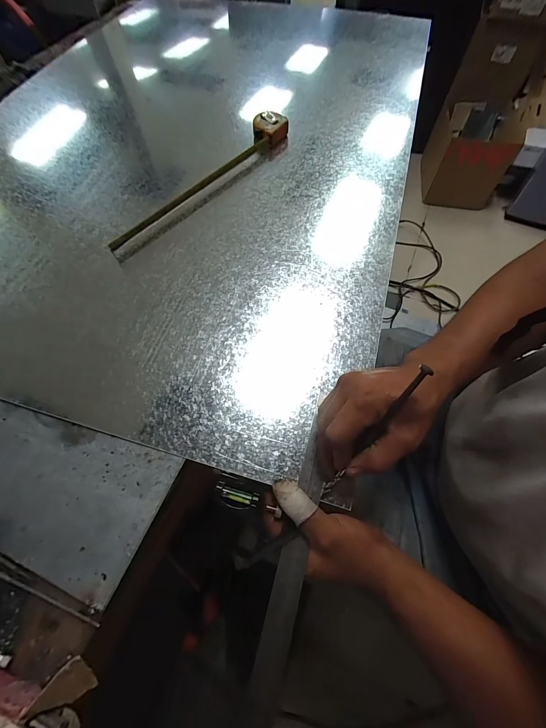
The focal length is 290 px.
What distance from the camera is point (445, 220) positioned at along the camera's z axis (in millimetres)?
1450

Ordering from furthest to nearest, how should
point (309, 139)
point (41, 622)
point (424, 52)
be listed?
point (424, 52) → point (309, 139) → point (41, 622)

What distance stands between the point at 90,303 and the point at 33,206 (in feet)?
0.764

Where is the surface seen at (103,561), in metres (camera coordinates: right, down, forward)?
(-0.156, 0.182, 0.270)

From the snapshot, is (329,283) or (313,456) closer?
(313,456)

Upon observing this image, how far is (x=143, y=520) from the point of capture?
28.4cm

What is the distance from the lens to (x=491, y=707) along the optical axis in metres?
0.231

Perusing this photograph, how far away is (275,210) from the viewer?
466 mm

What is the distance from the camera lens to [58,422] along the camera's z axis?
325mm

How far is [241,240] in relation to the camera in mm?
439

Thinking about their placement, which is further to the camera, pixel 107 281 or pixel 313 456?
pixel 107 281

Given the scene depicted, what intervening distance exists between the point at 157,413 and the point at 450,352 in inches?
12.29

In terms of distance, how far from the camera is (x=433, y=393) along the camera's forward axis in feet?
0.847

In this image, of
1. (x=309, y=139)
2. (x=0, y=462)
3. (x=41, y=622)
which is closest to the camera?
(x=41, y=622)

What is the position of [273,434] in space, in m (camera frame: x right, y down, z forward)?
(0.001, 0.077, 0.321)

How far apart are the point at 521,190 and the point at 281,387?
70.15 inches

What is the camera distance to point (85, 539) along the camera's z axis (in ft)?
0.916

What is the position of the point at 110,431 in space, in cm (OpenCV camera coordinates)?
(-17.8, 7.3, 32.1)

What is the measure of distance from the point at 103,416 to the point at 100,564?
0.142 metres

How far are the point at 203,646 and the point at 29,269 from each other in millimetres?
820

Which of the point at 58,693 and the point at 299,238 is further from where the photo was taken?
the point at 299,238

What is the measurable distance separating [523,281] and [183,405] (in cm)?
38.6

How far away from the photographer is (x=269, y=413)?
33.1 cm
